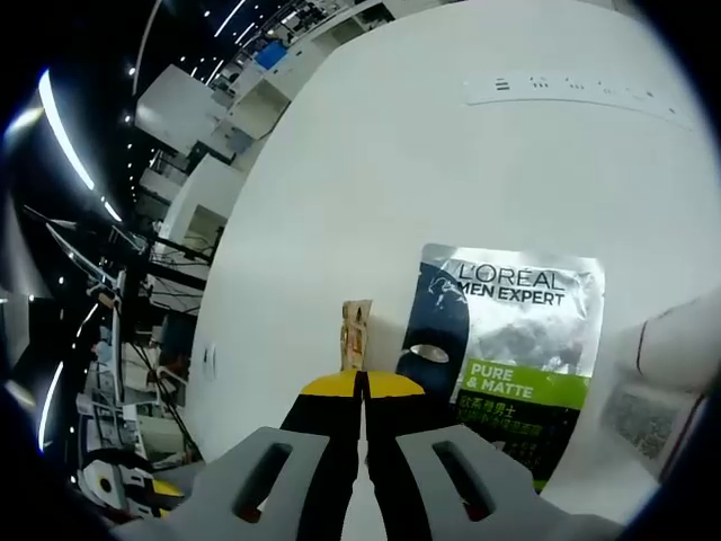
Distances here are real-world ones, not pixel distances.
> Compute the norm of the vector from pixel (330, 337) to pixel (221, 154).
The distance of pixel (330, 337) from pixel (221, 154) is about 466.8 centimeters.
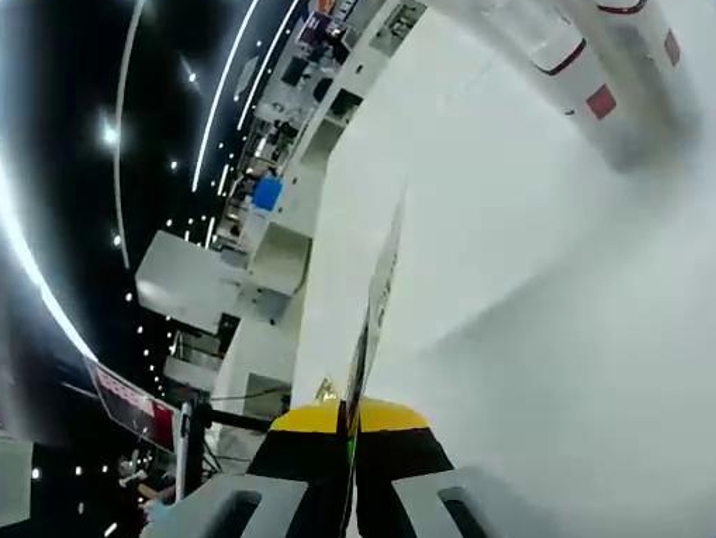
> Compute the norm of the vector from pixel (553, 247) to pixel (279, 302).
The distance of pixel (553, 247) from pixel (279, 302) is about 434.9 centimeters.
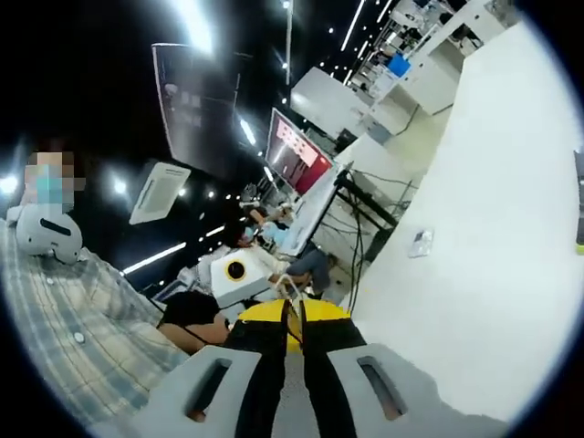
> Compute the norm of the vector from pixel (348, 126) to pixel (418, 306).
The distance of pixel (348, 126) from pixel (418, 306) is about 464.9 centimeters.
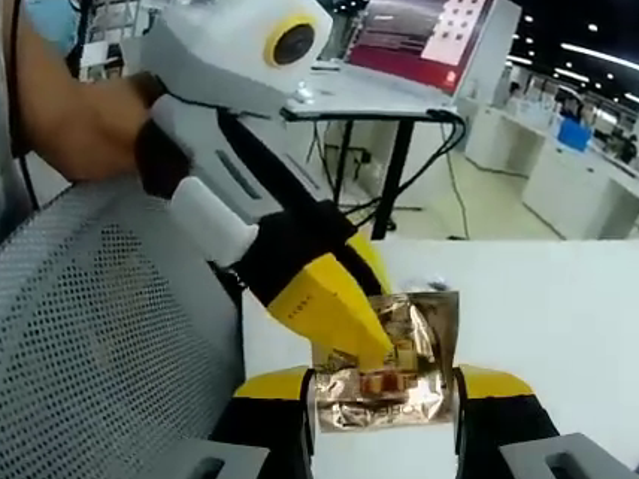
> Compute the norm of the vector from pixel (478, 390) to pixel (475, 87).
The distance of pixel (478, 390) from pixel (475, 87) is about 470.0 centimeters.
